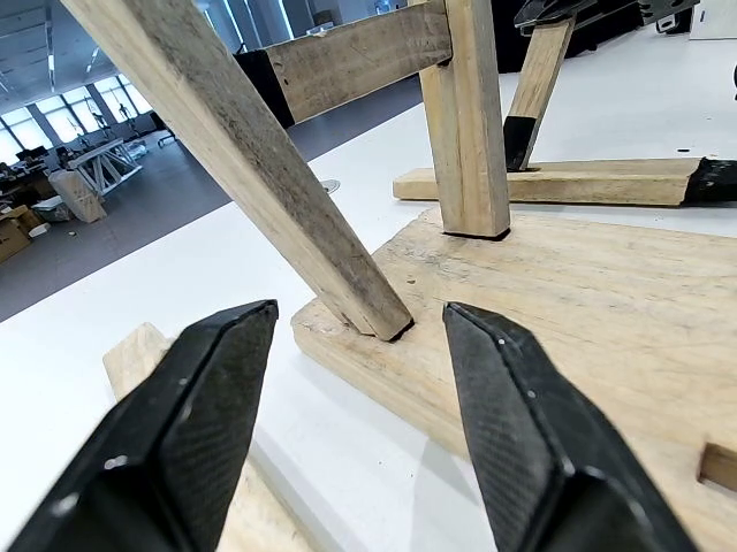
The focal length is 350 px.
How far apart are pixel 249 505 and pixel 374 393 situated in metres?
0.066

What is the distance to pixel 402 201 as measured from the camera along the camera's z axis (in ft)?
1.138

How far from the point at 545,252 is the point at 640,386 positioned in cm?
8.5

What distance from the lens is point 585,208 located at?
245mm

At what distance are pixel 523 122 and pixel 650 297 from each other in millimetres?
197

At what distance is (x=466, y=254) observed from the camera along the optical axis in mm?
199

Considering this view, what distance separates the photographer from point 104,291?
365 millimetres

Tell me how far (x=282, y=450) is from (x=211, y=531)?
104 millimetres

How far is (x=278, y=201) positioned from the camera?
115 millimetres

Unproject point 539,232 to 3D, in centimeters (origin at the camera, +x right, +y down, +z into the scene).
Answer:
(9.7, -3.4, 19.6)

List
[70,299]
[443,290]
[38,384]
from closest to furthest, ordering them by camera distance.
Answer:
[443,290]
[38,384]
[70,299]

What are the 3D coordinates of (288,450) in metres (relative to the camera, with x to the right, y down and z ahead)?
(-0.037, 0.072, 0.161)

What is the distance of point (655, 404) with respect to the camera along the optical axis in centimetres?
10.8

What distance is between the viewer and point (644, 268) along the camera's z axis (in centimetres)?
15.3

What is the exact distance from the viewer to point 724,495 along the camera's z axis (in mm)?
86

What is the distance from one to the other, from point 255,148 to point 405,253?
12.7cm

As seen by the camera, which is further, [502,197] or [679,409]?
[502,197]

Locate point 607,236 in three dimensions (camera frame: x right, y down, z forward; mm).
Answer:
(121, -29, 177)

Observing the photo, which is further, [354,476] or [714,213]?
[714,213]

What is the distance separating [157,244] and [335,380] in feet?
1.196

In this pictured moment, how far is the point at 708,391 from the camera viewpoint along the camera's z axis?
106 mm

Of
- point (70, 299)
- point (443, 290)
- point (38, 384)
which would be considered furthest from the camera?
point (70, 299)

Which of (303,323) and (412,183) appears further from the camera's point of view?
(412,183)
